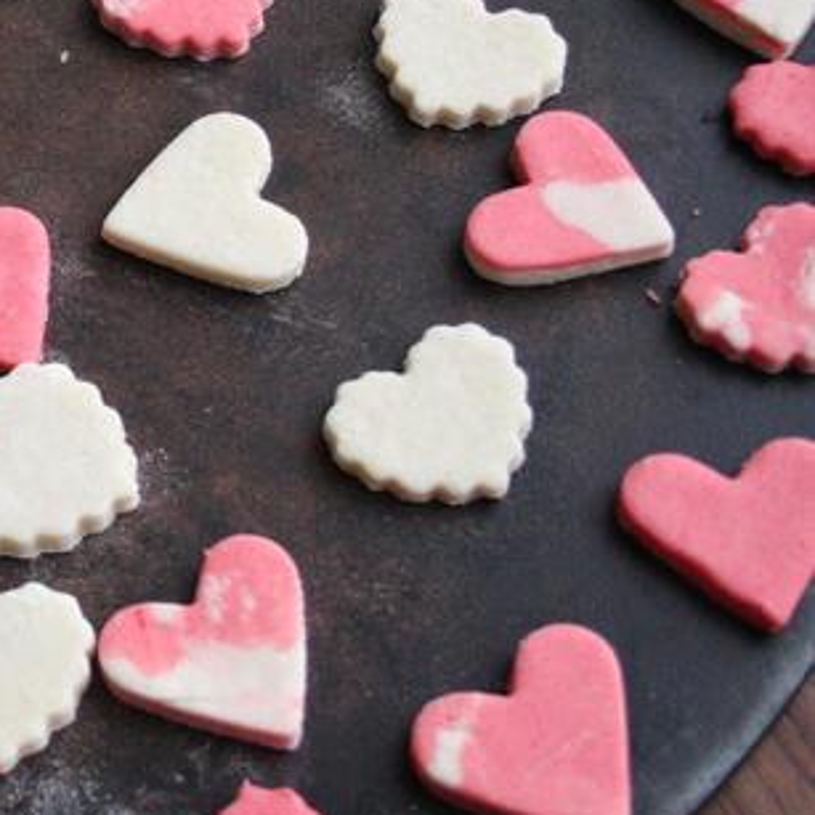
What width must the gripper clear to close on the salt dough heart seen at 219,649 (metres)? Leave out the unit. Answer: 0.042
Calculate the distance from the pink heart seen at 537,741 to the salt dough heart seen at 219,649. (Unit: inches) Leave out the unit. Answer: 2.6
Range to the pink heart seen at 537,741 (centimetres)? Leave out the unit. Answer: 59.8
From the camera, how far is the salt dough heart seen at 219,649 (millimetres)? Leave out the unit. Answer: 610
